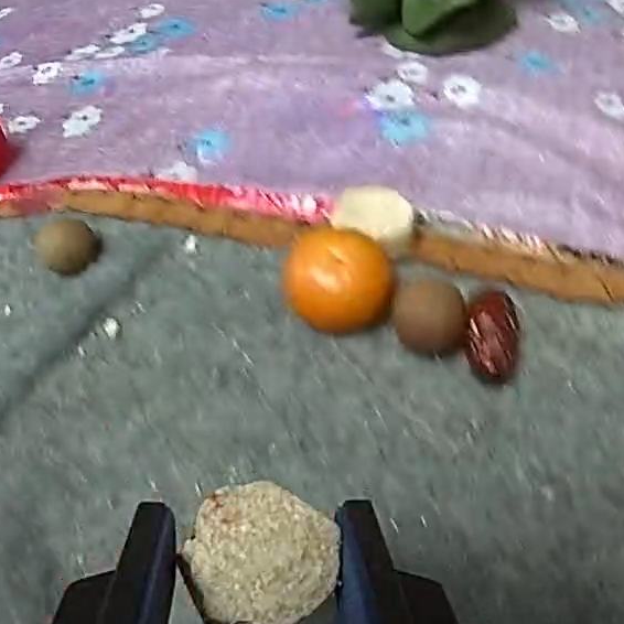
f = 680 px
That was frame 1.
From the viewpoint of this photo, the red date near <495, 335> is 19.3 centimetres away.
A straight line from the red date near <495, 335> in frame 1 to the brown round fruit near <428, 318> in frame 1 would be 2.1 centimetres long.
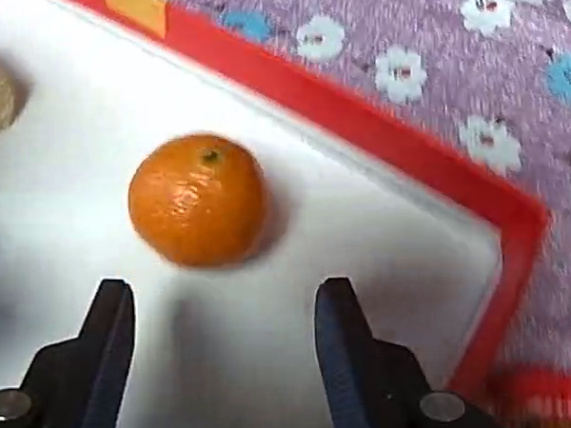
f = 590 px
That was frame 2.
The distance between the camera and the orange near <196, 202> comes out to 13.1 centimetres.
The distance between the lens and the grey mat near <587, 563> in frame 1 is 16.3 centimetres.
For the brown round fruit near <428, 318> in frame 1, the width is 2.4 centimetres.
